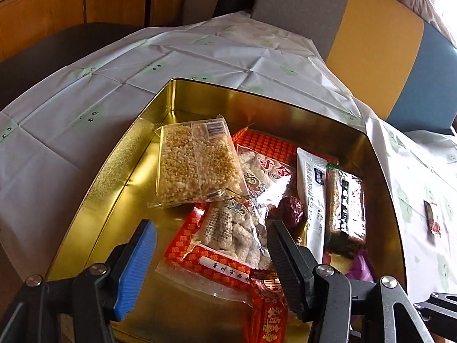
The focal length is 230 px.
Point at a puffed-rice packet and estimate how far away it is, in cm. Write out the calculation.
Position in the image: (197, 163)
Opposite edges: (158, 167), (238, 156)
Span in the image = √((238 − 158)² + (167 − 156)²) = 81 px
Real span ≈ 7.5 cm
Distance = focal length × real span / span in the image = 230 × 7.5 / 81 = 21.3 cm
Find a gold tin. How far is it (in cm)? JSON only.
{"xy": [122, 163], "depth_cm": 20.7}
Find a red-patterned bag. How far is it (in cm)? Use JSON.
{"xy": [234, 223], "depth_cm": 19.6}
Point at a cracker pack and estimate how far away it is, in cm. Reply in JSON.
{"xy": [343, 205], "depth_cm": 20.8}
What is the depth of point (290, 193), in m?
0.229
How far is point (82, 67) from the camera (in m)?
0.372
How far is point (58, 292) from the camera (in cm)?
6.1
